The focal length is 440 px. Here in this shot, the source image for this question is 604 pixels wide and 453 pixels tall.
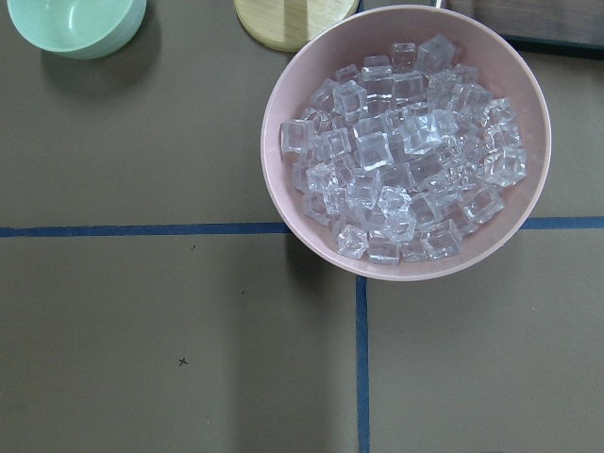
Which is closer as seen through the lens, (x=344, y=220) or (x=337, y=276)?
(x=344, y=220)

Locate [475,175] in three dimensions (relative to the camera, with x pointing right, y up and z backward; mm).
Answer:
(133, 39, -337)

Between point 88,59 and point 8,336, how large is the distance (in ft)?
0.971

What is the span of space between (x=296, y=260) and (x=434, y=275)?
0.146m

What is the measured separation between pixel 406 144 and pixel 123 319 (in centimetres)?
30.9

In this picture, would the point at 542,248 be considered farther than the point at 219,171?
No

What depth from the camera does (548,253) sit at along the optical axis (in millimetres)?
381

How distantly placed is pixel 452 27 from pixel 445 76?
0.035 metres

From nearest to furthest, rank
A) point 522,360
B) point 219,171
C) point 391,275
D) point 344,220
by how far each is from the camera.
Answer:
point 391,275, point 344,220, point 522,360, point 219,171

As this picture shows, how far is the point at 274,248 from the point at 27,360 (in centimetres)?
27.0

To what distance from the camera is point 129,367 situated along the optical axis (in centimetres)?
41.6

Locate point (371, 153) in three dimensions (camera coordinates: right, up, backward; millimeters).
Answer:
(54, 57, -345)

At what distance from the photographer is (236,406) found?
1.311 feet

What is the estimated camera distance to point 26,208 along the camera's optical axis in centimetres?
45.0

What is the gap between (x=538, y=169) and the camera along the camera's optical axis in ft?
1.009

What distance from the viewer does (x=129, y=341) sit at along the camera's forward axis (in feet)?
1.376

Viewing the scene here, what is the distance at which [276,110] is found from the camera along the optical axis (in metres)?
0.337

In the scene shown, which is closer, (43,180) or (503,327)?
(503,327)

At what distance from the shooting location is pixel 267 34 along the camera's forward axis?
1.413 ft

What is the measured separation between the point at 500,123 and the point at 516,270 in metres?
0.133

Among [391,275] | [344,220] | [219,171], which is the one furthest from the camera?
[219,171]

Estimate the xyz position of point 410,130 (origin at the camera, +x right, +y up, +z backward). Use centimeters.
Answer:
(8.3, 7.4, -34.0)

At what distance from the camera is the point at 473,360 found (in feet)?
1.243
